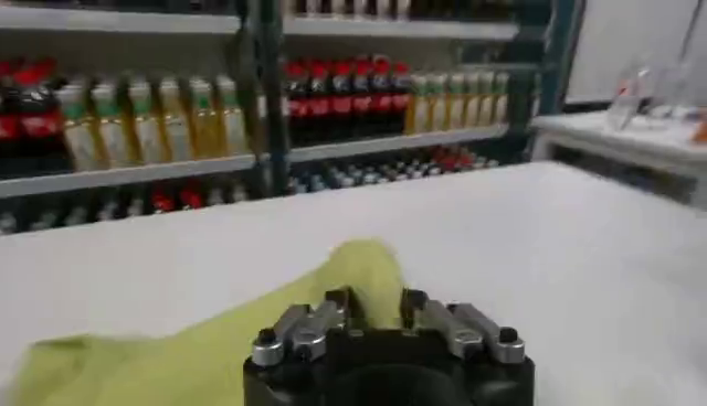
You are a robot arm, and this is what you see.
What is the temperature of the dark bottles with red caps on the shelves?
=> The temperature of the bottles cannot be determined from the photo.
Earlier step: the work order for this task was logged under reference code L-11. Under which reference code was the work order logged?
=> L-11
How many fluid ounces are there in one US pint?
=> There are 16 US fluid ounces in one US pint.
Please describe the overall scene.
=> A black and silver gripper is positioned at a yellow-green cloth on a white surface. Behind it, shelves hold rows of bottles, including dark ones with red caps and yellowish ones with pale caps. Another white table with blurred items on it stands at the right.
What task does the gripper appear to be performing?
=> Handling a piece of fabric
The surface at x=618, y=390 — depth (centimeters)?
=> Maybe 27.5 centimeters.
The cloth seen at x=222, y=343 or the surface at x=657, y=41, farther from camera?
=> The surface at x=657, y=41.
